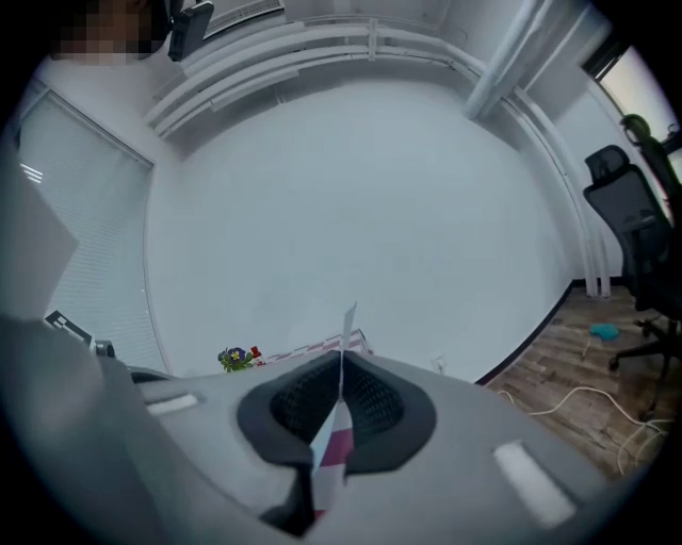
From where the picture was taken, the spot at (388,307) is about 31.1 in away.
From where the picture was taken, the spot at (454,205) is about 32.6 in away.
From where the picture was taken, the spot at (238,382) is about 2.1 in away.
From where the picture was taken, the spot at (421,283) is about 31.3 in away.
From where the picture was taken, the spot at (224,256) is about 33.2 in away.
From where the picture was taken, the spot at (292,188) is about 34.0 in away.
